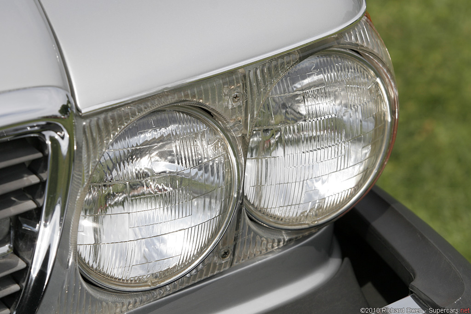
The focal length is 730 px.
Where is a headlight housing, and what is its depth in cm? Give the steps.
Pixel: (246, 133)
Edges: (74, 248), (392, 78)
Apparent size = sqrt((392 - 74)^2 + (248 - 78)^2) = 361 px
Actual size: about 28.5 cm
Depth = focal length * actual size / apparent size = 730 * 28.5 / 361 = 57.6 cm
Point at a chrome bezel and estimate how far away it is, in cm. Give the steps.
Pixel: (379, 160)
Edges: (302, 228), (386, 70)
Apparent size = sqrt((386 - 302)^2 + (228 - 70)^2) = 179 px
Actual size: about 15.4 cm
Depth = focal length * actual size / apparent size = 730 * 15.4 / 179 = 62.8 cm
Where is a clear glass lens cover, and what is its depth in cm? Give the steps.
Pixel: (156, 200)
Edges: (104, 283), (209, 117)
Apparent size = sqrt((209 - 104)^2 + (283 - 117)^2) = 196 px
Actual size: about 15.0 cm
Depth = focal length * actual size / apparent size = 730 * 15.0 / 196 = 55.9 cm
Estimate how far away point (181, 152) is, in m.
0.554
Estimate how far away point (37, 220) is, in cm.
51.0
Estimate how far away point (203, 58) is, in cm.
52.6
